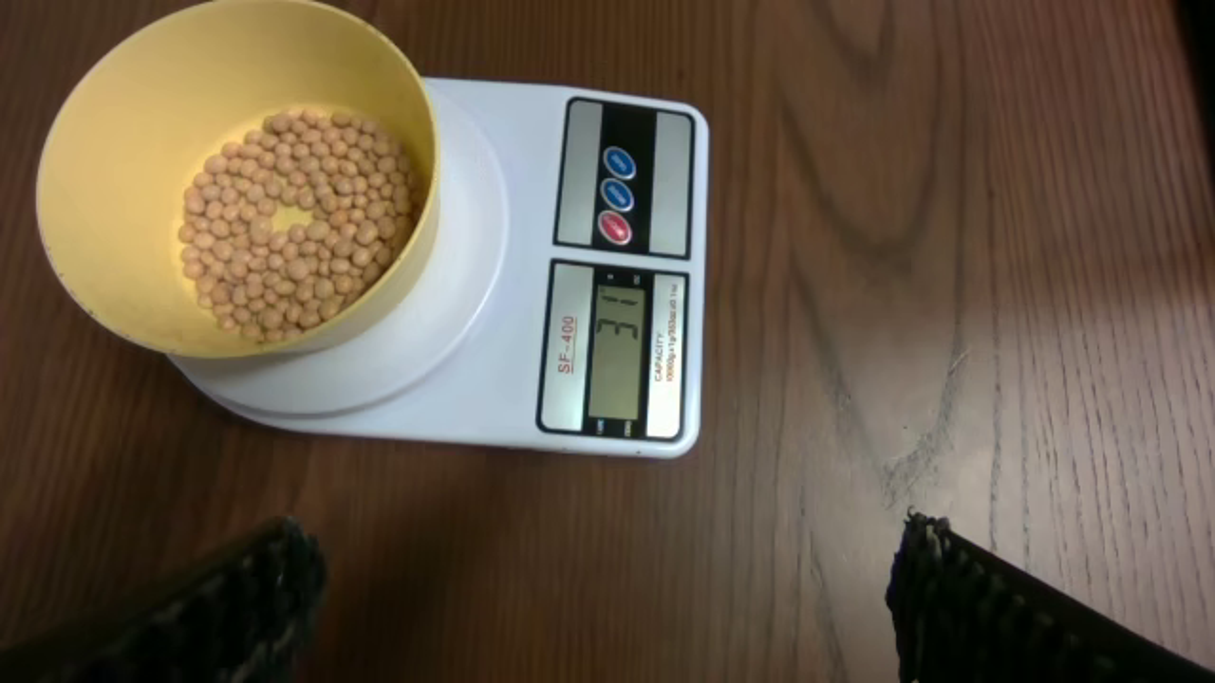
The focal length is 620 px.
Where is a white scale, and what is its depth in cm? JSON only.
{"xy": [534, 351], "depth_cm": 23.6}
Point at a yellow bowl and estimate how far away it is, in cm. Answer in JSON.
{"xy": [230, 63], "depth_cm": 21.3}
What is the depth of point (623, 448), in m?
0.230
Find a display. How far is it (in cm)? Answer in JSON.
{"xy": [617, 300], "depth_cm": 24.4}
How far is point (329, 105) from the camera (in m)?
0.230
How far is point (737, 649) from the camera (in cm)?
23.1
